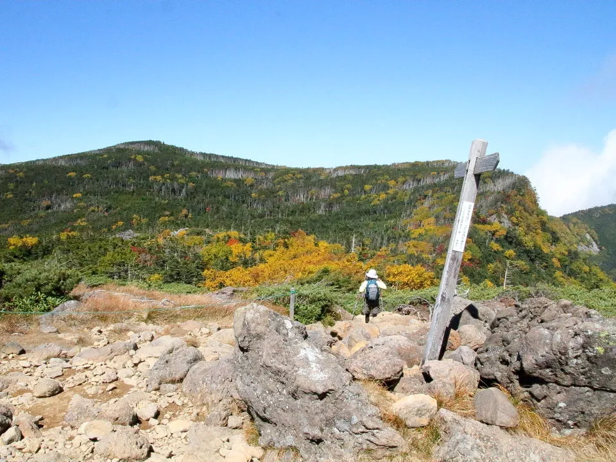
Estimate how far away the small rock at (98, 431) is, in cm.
406.6
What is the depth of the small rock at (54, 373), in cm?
560.9
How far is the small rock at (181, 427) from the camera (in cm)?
438.7
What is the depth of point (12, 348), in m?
6.30
